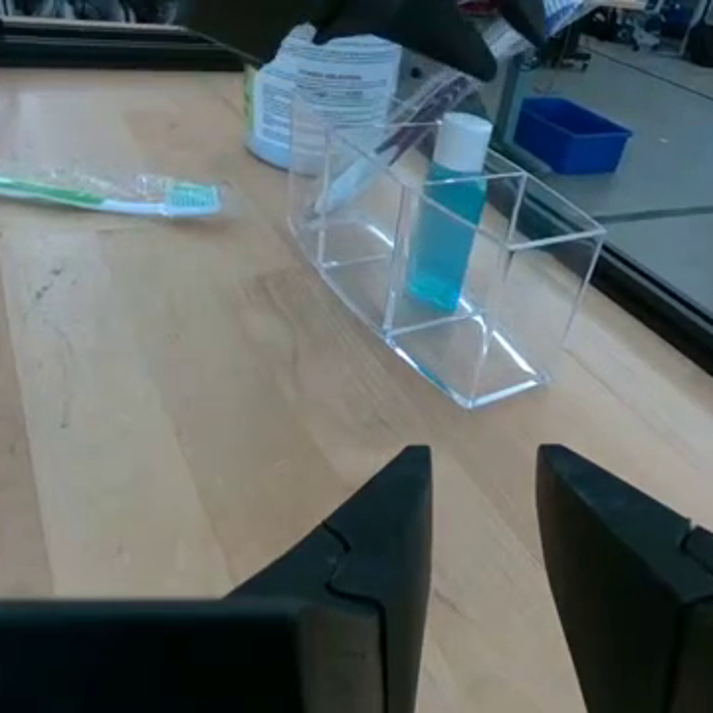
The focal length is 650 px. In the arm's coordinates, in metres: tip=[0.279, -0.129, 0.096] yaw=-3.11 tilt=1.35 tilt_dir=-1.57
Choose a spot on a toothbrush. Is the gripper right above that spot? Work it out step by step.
Toothbrush: pixel (191, 201)
Going straight down, the gripper lands: below the picture
Gap right in the picture ≈ -0.133 m
Gap up in the picture ≈ 0.276 m
Picture right, in the arm's axes = (cos(yaw), sin(yaw)) = (cos(-3.11), sin(-3.11)) = (-1.000, -0.032)
Picture up, in the arm's axes = (-sin(yaw), cos(yaw)) = (0.032, -1.000)
Move = gap right * picture right + gap up * picture up = -0.133 * (-1.000, -0.032) + 0.276 * (0.032, -1.000) = (0.142, -0.272) m
New position = tip + move = (0.279, -0.129) + (0.142, -0.272) = (0.421, -0.401) m
Length of the move = sqrt(0.142^2 + (-0.272)^2) = 0.307 m
Lined up (within 0.02 m)? 0.307 >= 0.02, so no
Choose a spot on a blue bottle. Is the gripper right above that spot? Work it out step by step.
Blue bottle: pixel (442, 240)
Going straight down, the gripper lands: below the picture
Gap right in the picture ≈ 0.007 m
Gap up in the picture ≈ 0.213 m
Picture right, in the arm's axes = (cos(yaw), sin(yaw)) = (cos(-3.11), sin(-3.11)) = (-1.000, -0.032)
Picture up, in the arm's axes = (-sin(yaw), cos(yaw)) = (0.032, -1.000)
Move = gap right * picture right + gap up * picture up = 0.007 * (-1.000, -0.032) + 0.213 * (0.032, -1.000) = (0.000, -0.213) m
New position = tip + move = (0.279, -0.129) + (0.000, -0.213) = (0.279, -0.342) m
Length of the move = sqrt(0.000^2 + (-0.213)^2) = 0.213 m
Lined up (within 0.02 m)? 0.213 >= 0.02, so no
